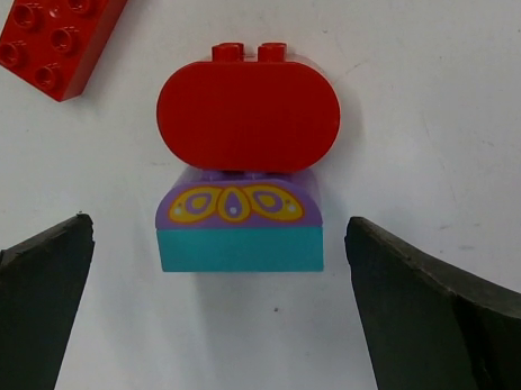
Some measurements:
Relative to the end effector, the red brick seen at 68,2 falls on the left.
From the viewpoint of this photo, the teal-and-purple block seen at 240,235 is 7 in away.
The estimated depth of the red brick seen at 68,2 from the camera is 6 in.
